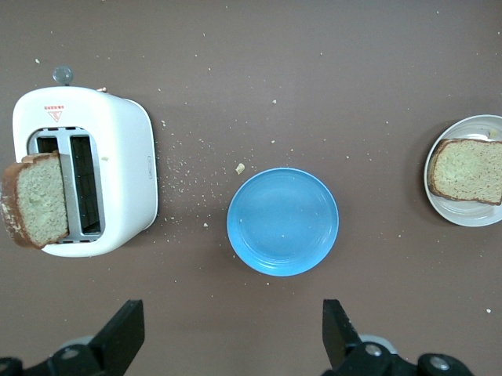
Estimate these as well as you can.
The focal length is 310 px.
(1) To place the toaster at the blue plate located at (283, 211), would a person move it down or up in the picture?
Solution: Down
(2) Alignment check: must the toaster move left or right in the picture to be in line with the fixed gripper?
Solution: Right
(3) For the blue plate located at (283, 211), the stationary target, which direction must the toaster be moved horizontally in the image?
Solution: Right
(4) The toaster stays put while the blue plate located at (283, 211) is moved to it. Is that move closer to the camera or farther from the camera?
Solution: Closer
